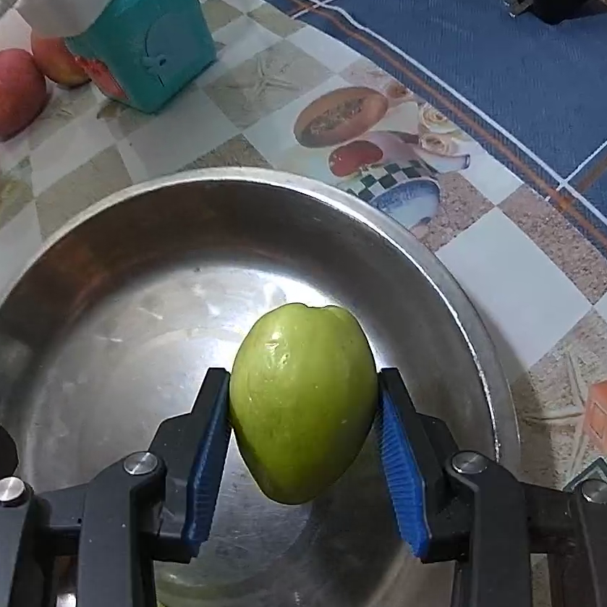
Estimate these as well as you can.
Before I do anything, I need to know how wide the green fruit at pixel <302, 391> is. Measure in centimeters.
I'd put it at 3.6 cm.
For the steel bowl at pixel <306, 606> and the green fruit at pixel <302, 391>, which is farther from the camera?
The steel bowl is the farther one.
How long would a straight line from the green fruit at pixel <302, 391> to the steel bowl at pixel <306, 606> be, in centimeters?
Just about 9.8 cm.
